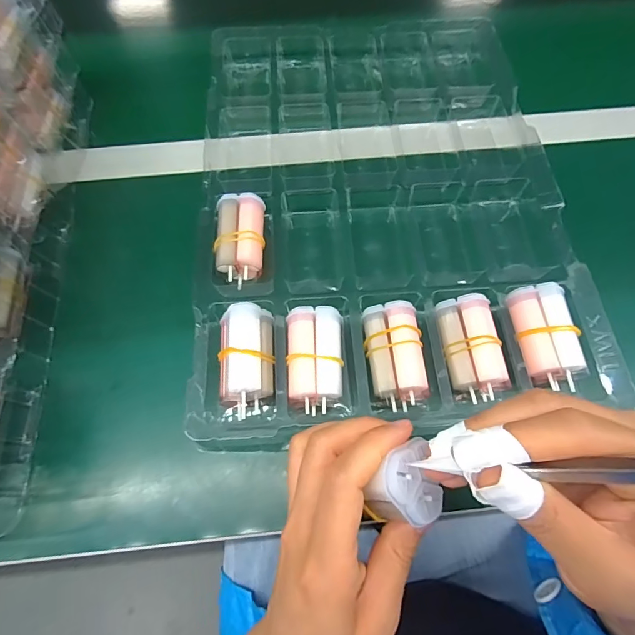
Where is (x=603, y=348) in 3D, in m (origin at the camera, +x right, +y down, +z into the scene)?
(0.188, 0.020, 0.261)

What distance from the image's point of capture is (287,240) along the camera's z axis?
0.33 metres

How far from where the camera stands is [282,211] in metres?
0.33

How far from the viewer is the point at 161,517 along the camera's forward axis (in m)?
0.24

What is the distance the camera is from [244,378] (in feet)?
0.83

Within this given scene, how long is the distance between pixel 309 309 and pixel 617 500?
0.600ft

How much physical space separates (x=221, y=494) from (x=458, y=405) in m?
0.17

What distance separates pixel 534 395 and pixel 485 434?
2.8cm

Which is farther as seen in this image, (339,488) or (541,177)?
(541,177)

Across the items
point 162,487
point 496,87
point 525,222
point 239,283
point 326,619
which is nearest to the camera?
point 326,619

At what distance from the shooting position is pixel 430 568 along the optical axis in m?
0.36

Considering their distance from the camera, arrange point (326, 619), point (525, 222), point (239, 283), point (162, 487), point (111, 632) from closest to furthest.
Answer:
1. point (326, 619)
2. point (162, 487)
3. point (239, 283)
4. point (525, 222)
5. point (111, 632)

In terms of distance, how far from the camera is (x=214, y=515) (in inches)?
9.65

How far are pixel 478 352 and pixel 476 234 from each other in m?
0.12

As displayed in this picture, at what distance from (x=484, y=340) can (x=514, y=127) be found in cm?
22.3

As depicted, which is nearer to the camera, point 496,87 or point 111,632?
point 496,87

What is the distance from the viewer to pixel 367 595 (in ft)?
0.60

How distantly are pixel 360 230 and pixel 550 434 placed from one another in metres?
0.22

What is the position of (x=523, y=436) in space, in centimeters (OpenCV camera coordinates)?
(7.6, 4.4, 14.8)

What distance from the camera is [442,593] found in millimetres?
311

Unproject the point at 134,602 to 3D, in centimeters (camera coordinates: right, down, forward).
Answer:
(-34.9, 54.2, 75.7)

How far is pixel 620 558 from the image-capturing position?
0.472 feet
